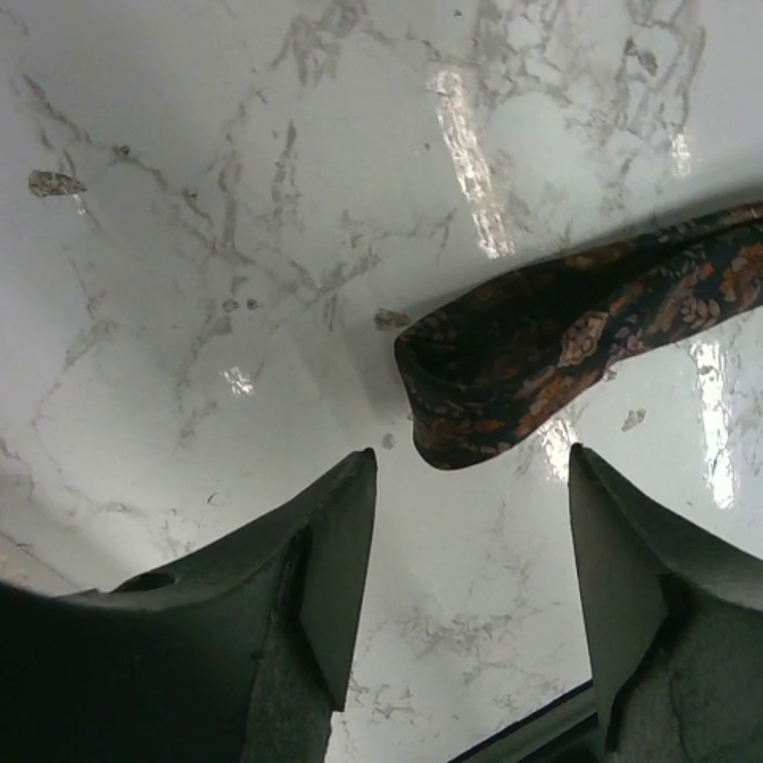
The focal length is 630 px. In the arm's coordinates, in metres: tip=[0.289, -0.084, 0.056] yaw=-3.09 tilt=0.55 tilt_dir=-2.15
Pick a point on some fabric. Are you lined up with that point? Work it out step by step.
Fabric: pixel (490, 364)
Where the gripper would land: (440, 415)
Error right in the image ≈ 0.018 m
Error up in the image ≈ 0.008 m
Image right, in the arm's axes = (cos(yaw), sin(yaw)) = (cos(-3.09), sin(-3.09)) = (-0.999, -0.052)
Image up, in the arm's axes = (-sin(yaw), cos(yaw)) = (0.052, -0.999)
Move = error right × image right + error up × image up = 0.018 × (-0.999, -0.052) + 0.008 × (0.052, -0.999) = (-0.018, -0.009) m
New position = tip + move = (0.289, -0.084) + (-0.018, -0.009) = (0.271, -0.093) m
Distance to move = √((-0.018)² + (-0.009)²) = 0.02012 m
Lined up (within 0.02 m)? 0.02012 ≥ 0.02, so no
